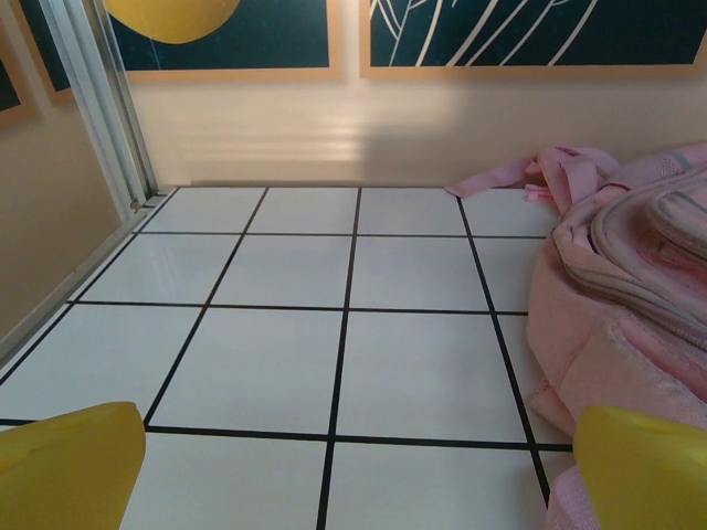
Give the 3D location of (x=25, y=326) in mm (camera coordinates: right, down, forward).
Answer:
(-224, 41, 298)

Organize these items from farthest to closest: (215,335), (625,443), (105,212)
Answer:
(105,212) → (215,335) → (625,443)

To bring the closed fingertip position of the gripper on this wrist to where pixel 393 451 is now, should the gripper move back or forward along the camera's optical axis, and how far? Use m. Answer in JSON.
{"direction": "forward", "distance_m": 0.120}

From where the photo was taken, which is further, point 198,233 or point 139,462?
point 198,233

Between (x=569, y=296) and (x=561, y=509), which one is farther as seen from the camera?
(x=569, y=296)

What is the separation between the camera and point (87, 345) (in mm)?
280

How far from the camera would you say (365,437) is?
8.67 inches

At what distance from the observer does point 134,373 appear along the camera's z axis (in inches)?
10.21

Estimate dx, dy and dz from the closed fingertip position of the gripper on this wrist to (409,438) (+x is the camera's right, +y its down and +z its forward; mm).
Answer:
(28, 52, 125)

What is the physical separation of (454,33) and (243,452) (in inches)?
15.88

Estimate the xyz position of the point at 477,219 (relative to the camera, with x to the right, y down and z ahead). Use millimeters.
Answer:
(116, -44, 402)

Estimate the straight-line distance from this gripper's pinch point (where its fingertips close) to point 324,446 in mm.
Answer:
136

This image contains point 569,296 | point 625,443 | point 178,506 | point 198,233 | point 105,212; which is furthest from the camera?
point 105,212

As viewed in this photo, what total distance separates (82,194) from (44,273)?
0.10m

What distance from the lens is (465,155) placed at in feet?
1.55

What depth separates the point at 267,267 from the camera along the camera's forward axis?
13.66 inches

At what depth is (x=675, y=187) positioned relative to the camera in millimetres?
305

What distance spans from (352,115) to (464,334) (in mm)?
280

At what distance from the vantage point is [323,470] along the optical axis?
0.677 feet

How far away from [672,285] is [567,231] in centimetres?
6.6

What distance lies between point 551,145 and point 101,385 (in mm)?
458

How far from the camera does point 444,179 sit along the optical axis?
1.596 feet

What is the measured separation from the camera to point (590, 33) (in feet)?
1.33

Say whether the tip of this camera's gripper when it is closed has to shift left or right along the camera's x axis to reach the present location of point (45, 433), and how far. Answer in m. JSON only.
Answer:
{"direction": "left", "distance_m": 0.055}

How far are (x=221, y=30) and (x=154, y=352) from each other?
0.33m

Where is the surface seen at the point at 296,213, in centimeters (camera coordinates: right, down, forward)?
(-5.3, -5.2, 42.0)

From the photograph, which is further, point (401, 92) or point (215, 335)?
point (401, 92)
